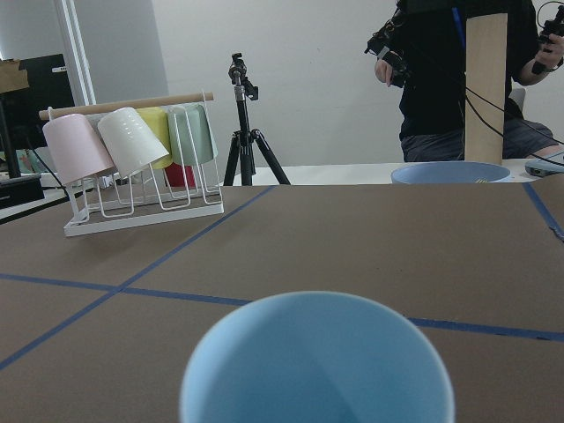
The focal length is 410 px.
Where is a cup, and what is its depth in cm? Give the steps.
Location: (134, 147)
Edge pixels: (117, 109), (145, 166)
Span in the image = √((145 − 117)² + (166 − 109)²) = 64 px
Real span ≈ 8.8 cm
Depth = focal length × real span ÷ span in the image = 410 × 8.8 ÷ 64 = 56.4 cm
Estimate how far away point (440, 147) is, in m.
1.49
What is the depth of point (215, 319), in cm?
32.9
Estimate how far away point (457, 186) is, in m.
0.62
